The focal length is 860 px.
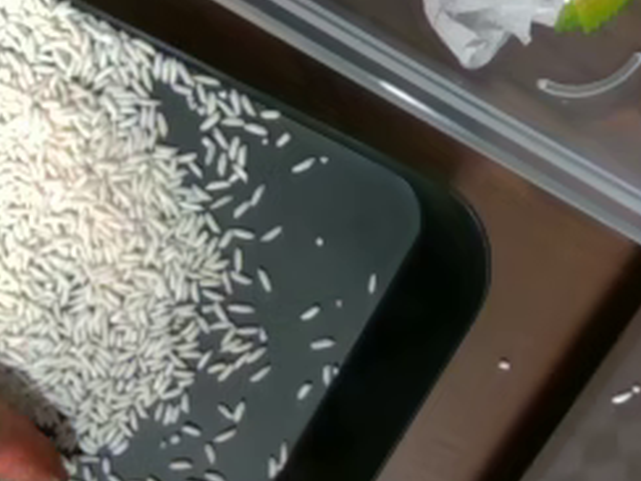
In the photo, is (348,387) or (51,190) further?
(348,387)

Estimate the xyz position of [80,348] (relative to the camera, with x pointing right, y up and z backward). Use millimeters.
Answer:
(-67, -30, -247)

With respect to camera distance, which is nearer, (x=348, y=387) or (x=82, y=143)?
(x=82, y=143)

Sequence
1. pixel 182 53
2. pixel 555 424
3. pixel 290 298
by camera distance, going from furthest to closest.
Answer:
pixel 555 424 > pixel 290 298 > pixel 182 53

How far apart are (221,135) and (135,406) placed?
84 mm

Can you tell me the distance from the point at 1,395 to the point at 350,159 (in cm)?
11.9

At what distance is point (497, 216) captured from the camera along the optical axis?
0.806 feet

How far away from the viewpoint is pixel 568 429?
0.267 metres

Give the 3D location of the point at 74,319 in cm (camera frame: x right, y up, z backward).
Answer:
(-6.8, -2.1, -24.4)

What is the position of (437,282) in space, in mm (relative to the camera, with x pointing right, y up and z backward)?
(34, -12, -244)

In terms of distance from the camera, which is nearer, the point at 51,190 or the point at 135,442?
the point at 51,190

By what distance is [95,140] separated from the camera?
228 millimetres

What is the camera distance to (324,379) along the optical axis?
0.841 feet

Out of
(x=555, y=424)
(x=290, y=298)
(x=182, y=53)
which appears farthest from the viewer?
(x=555, y=424)

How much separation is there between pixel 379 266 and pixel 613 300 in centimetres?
7.4

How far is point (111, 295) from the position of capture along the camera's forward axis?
0.242m

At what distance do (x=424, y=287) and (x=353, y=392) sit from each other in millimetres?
38

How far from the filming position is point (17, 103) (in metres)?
0.224

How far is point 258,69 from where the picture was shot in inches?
9.03

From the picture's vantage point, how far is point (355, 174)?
237mm

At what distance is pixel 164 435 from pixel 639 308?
0.147 meters

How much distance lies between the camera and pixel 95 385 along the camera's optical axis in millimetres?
251

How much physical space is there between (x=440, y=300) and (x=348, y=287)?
0.087 ft
